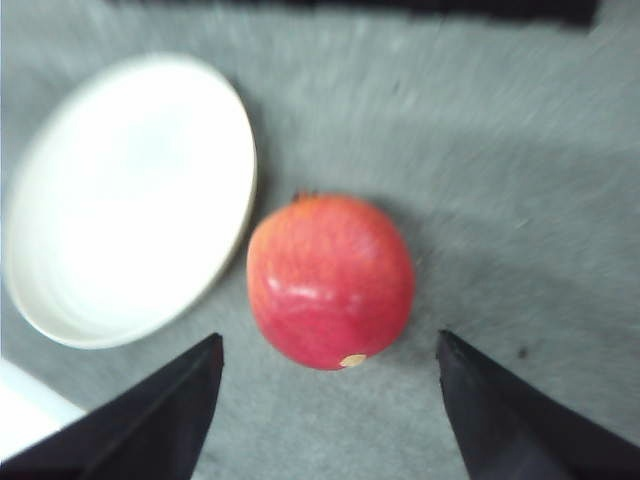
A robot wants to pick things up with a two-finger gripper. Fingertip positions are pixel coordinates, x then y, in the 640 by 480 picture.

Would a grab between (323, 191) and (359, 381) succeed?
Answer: Yes

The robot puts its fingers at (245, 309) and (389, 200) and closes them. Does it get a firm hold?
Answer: Yes

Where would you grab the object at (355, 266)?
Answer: [[326, 382], [338, 191]]

